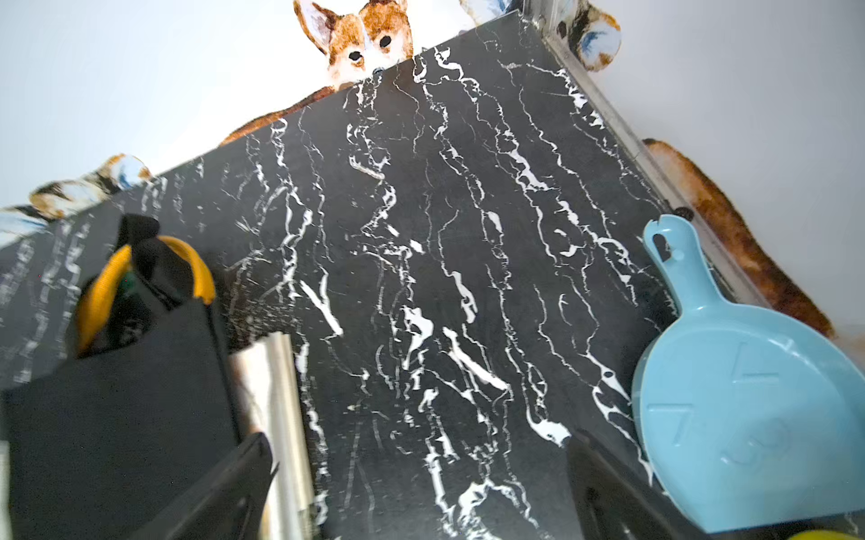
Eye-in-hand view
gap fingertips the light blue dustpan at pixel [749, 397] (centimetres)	27.0
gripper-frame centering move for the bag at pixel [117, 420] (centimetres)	30.1 left; 16.6 down
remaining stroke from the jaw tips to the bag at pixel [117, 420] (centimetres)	14.1
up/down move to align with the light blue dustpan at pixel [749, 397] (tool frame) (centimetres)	8.4 down
